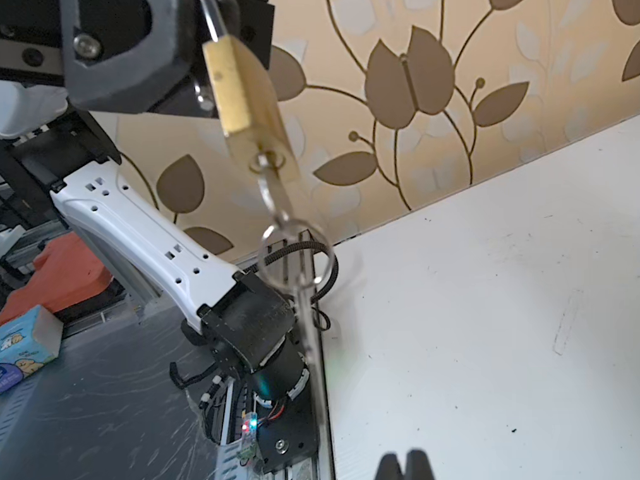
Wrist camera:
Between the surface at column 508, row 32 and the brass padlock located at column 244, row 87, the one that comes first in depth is the brass padlock located at column 244, row 87.
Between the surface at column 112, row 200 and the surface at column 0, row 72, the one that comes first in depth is the surface at column 0, row 72.
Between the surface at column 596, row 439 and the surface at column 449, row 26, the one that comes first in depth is the surface at column 596, row 439.
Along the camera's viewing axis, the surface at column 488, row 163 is 30 inches out.
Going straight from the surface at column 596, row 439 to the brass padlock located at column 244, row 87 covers 16 inches.
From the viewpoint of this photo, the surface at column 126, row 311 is 33 inches away.
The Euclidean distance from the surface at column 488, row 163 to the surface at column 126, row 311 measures 28 inches.
